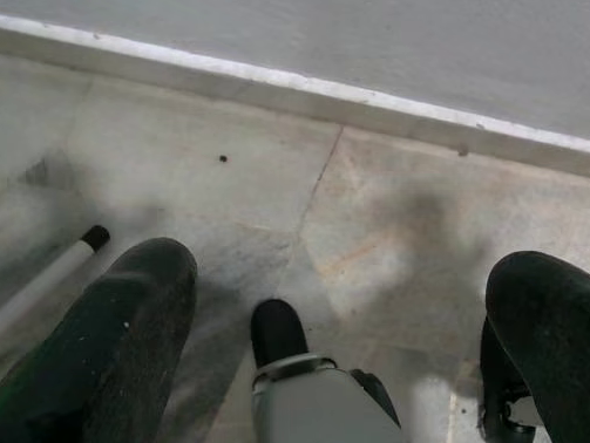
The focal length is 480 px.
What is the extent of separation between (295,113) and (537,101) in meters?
0.313

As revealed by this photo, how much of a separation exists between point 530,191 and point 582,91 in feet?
0.681

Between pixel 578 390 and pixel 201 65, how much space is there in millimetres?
600

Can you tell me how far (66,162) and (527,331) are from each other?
689 millimetres

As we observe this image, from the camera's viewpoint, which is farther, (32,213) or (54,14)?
(32,213)

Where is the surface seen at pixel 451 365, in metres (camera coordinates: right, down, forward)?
(0.216, 0.198, 0.646)

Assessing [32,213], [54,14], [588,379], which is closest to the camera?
[588,379]

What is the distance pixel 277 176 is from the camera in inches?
26.54

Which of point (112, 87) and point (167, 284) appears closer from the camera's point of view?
point (167, 284)

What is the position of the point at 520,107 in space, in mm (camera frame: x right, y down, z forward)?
(269, -136, 557)

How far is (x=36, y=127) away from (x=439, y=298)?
606 millimetres

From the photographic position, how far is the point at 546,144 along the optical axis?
0.616m

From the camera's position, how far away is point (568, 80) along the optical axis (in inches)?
19.08

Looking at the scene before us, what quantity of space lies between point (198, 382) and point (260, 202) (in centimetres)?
25.6

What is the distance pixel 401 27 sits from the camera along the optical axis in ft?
1.512

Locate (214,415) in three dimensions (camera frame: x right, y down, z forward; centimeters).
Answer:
(-10.6, 25.6, 62.9)

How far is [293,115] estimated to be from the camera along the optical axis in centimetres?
68.3

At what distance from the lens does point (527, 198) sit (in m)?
0.679

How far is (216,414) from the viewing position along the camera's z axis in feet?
2.065

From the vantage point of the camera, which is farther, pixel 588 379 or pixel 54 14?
pixel 54 14

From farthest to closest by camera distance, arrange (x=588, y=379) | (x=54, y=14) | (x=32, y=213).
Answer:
(x=32, y=213)
(x=54, y=14)
(x=588, y=379)

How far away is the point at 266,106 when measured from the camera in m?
0.673

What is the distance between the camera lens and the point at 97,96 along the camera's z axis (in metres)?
0.678
